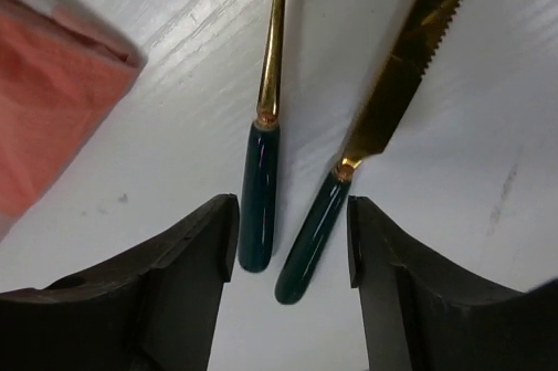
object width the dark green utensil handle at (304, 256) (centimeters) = 1.2
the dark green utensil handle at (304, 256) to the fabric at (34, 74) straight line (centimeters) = 12.6
